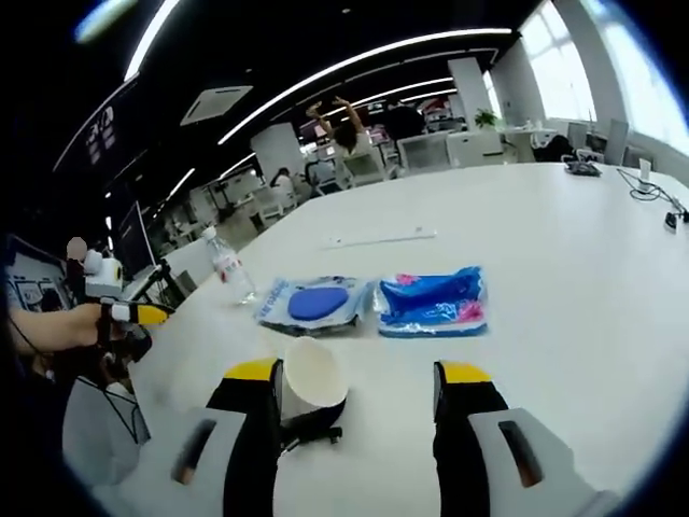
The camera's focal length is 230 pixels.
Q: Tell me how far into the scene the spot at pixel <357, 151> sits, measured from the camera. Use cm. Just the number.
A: 233
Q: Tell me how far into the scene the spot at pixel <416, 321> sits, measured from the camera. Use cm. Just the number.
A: 25
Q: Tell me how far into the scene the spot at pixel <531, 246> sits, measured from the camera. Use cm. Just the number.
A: 29
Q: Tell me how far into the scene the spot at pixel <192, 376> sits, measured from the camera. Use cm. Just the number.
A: 29
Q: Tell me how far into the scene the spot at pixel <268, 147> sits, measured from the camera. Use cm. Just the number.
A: 490
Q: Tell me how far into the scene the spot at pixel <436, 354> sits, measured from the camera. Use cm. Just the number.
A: 21
